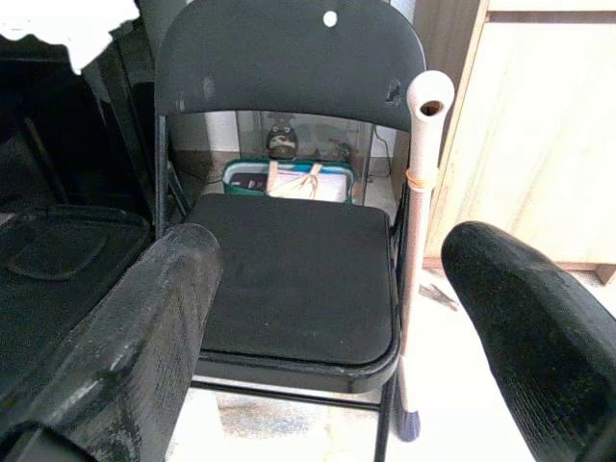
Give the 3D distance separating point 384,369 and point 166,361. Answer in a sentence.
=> The segment joining point 384,369 and point 166,361 has a length of 0.455m.
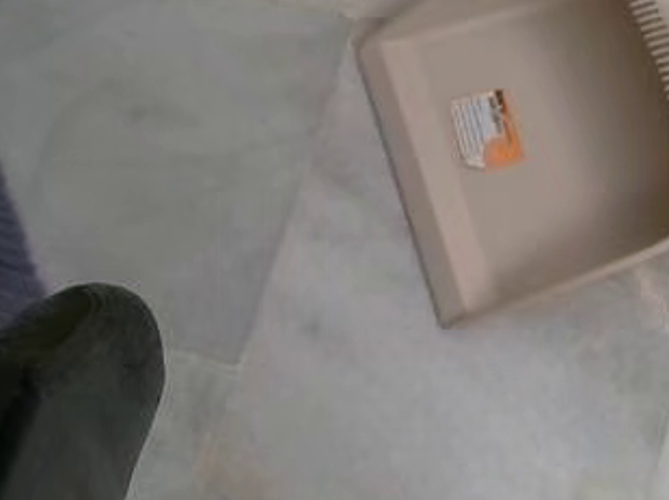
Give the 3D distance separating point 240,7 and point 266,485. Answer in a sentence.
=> The segment joining point 240,7 and point 266,485 has a length of 0.400m.
